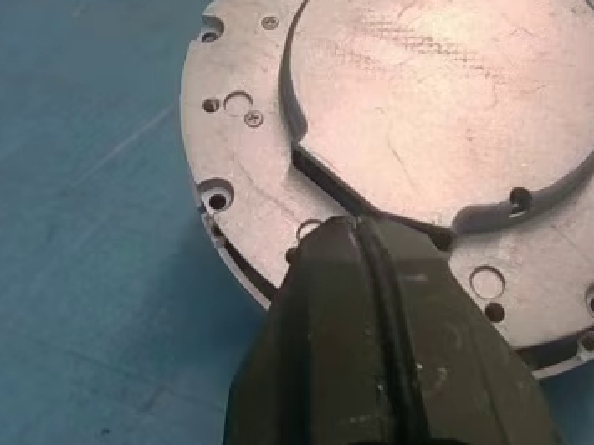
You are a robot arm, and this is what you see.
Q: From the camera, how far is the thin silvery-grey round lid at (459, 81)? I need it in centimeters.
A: approx. 11.4 cm
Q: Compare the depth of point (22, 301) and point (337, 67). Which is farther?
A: point (22, 301)
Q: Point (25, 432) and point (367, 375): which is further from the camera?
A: point (25, 432)
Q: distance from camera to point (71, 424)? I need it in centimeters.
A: approx. 12.7 cm
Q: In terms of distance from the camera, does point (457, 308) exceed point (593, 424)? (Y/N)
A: N
